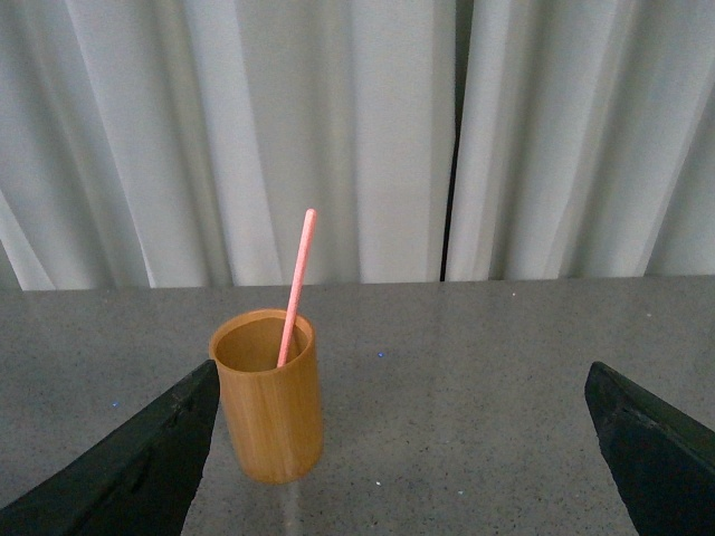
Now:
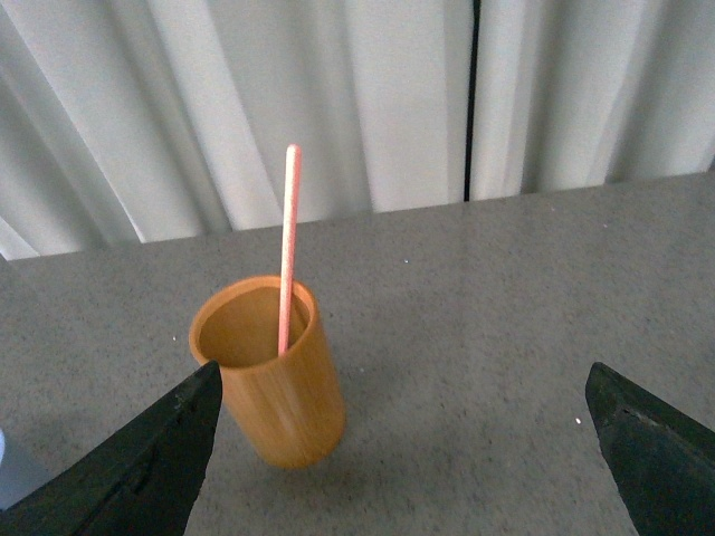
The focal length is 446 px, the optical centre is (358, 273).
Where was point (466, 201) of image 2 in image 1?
[441, 281]
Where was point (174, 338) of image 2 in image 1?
[174, 369]
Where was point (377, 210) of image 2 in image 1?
[364, 281]
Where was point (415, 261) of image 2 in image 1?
[393, 325]
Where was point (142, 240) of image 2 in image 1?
[152, 285]
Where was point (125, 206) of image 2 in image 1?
[145, 252]
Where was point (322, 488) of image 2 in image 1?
[297, 502]
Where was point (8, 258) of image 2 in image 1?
[25, 288]
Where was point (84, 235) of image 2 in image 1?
[99, 276]
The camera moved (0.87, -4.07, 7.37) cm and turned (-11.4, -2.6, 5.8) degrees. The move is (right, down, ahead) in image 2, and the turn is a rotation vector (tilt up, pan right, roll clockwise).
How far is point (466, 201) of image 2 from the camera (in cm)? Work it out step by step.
In image 1: (441, 281)
Lens distortion: small
Without the rotation = (441, 281) rotated by (11.4, 2.6, -5.8) degrees = (460, 181)
Parallax in y = 181 - 201 = -20 px
Pixels from centre = 181 - 273 = -92 px
Depth = (focal length * move down - pixels from centre * move ahead) / parallax = (446 * (-4.07) - (-92) * 7.37) / (-20) = (-1815.22 - (-678.04)) / (-20) = -1137.18 / (-20) = 56.9 cm
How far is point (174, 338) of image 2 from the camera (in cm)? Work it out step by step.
In image 1: (174, 369)
Lens distortion: small
Without the rotation = (174, 369) rotated by (11.4, 2.6, -5.8) degrees = (207, 294)
Parallax in y = 294 - 338 = -44 px
Pixels from centre = 294 - 273 = 21 px
Depth = (focal length * move down - pixels from centre * move ahead) / parallax = (446 * (-4.07) - 21 * 7.37) / (-44) = (-1815.22 - 154.77) / (-44) = -1969.99 / (-44) = 44.8 cm
